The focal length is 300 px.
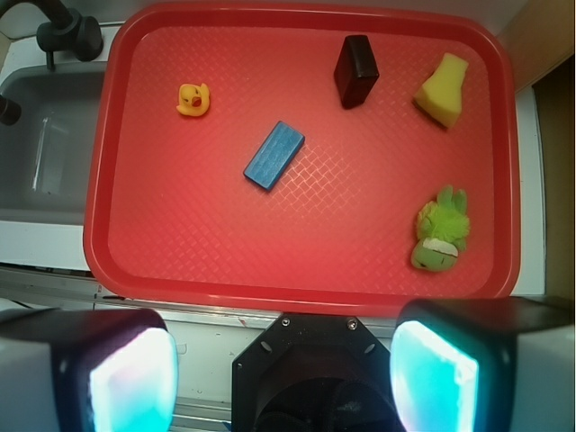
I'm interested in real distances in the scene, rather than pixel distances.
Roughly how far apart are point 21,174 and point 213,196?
0.224 metres

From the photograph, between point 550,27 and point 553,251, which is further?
point 553,251

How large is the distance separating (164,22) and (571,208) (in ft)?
1.478

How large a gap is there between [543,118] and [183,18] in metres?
0.396

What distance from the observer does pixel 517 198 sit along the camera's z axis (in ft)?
0.867

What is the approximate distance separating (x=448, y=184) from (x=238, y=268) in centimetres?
20.8

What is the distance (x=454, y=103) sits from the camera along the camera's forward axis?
0.260 metres

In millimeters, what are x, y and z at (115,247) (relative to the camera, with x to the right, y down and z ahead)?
(-156, 27, 289)

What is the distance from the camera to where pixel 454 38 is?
29.6 cm

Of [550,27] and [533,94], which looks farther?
[533,94]

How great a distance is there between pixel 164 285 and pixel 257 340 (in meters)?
0.101

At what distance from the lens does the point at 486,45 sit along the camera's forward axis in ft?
0.930

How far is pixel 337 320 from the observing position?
261mm

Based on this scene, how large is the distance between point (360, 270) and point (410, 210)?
76 mm

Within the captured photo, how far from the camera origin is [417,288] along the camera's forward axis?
0.897 ft

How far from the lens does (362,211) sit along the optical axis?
0.282m

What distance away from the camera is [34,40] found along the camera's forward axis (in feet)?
1.056

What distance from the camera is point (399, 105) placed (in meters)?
0.292

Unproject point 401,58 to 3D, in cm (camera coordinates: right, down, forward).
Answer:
(13.3, -16.9, 29.8)

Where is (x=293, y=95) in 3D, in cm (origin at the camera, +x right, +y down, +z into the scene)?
(2.0, -12.5, 29.6)
